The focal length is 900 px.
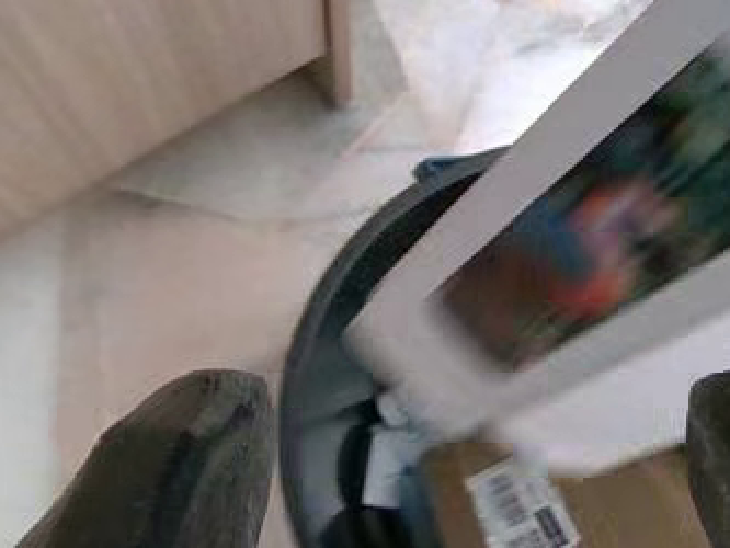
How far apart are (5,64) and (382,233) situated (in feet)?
0.728

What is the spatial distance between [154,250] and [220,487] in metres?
0.670

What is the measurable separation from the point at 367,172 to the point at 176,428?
2.247ft

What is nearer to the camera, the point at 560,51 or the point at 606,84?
the point at 606,84

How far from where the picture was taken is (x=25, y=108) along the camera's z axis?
20.97 inches

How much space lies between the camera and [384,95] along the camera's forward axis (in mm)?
779

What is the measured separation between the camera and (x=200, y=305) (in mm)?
716

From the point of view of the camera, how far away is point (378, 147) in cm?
76.4

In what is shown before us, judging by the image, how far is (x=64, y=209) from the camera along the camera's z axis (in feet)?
2.415

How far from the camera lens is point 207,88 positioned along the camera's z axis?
0.637m

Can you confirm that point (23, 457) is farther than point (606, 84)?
Yes

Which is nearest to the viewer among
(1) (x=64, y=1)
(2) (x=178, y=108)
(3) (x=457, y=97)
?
(1) (x=64, y=1)

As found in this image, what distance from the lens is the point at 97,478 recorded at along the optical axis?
0.073 meters

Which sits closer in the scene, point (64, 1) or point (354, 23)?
point (64, 1)

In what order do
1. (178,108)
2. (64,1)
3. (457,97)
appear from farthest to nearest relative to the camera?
1. (457,97)
2. (178,108)
3. (64,1)

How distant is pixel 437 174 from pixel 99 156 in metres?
0.272

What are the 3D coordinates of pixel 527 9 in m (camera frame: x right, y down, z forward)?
(0.146, -0.237, 0.812)

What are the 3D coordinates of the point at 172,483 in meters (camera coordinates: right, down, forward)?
(-0.015, 0.017, 0.071)

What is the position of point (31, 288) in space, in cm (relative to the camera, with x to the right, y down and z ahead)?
(-26.2, 1.2, 71.7)

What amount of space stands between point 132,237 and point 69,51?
9.39 inches

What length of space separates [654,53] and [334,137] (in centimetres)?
54.4

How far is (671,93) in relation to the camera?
0.234 meters

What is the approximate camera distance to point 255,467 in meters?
0.095
